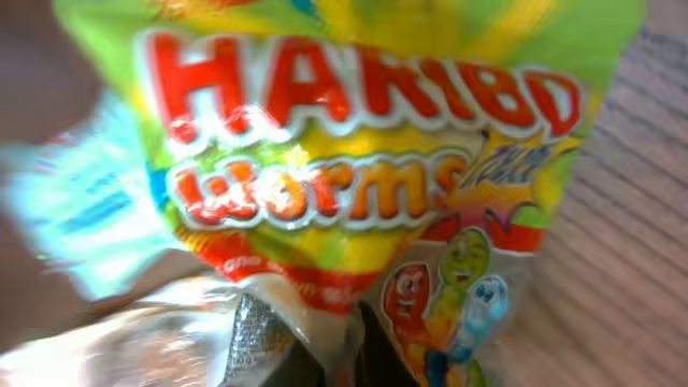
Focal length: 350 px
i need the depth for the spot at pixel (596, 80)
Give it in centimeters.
Close to 10.7 centimetres.
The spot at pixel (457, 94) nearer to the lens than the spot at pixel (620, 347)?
Yep
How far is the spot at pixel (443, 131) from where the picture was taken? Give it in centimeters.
The depth is 10.3 centimetres.
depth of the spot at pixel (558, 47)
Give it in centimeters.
10.4 centimetres or so.
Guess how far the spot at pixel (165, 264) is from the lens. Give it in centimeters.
17.6 centimetres or so.
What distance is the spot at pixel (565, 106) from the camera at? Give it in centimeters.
Approximately 10.7 centimetres.
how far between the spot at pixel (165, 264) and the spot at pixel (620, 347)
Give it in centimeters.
Best guess: 19.9 centimetres.
